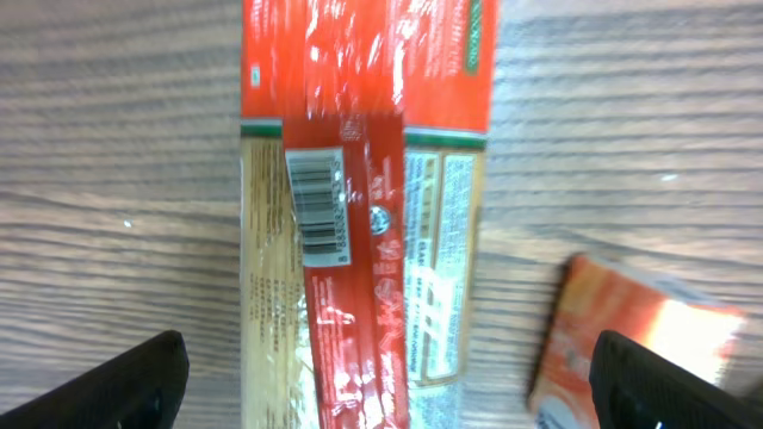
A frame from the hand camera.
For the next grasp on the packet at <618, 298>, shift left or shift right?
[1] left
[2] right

2

